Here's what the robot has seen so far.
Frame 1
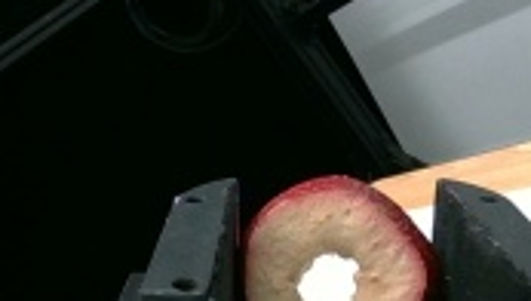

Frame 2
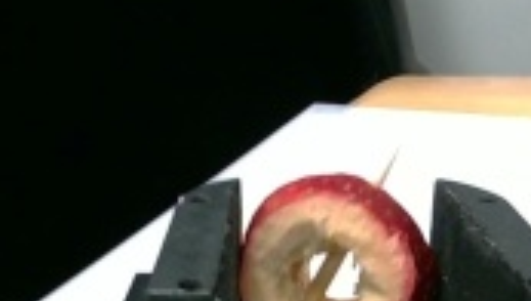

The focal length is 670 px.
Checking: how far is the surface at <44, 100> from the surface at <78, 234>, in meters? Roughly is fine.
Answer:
0.3
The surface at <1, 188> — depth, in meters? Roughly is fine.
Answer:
1.3
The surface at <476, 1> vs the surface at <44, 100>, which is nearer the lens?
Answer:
surface at <44, 100>
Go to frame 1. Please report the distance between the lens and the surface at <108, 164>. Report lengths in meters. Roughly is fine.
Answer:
1.4
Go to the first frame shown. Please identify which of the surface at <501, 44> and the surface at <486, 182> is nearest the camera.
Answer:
surface at <486, 182>
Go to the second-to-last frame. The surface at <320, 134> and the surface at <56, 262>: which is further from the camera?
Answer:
surface at <320, 134>
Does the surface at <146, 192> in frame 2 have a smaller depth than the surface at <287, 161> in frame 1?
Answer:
Yes
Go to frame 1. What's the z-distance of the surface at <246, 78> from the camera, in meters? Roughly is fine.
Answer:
1.6
